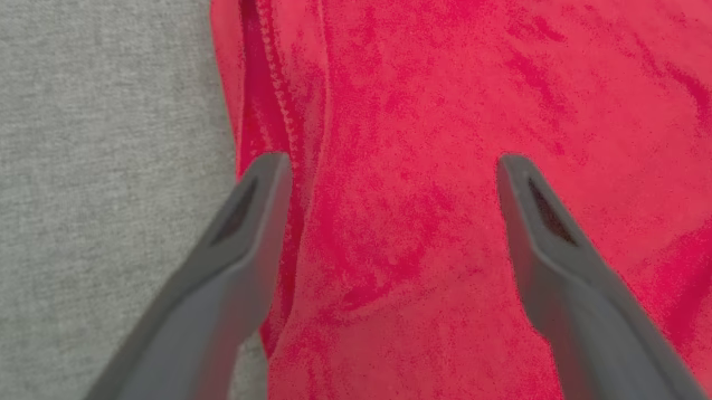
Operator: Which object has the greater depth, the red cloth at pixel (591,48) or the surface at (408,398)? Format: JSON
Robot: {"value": "red cloth at pixel (591,48)"}
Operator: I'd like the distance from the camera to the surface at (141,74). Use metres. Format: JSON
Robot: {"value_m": 0.16}
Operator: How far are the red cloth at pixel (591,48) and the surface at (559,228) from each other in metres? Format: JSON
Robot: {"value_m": 0.12}
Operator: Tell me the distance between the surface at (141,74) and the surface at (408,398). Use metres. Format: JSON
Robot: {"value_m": 0.12}
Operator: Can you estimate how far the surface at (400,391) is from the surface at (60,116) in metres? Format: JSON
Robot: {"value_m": 0.12}
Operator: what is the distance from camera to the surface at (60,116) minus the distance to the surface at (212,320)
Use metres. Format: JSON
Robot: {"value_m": 0.08}
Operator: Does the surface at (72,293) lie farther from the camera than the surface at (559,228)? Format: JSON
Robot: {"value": true}
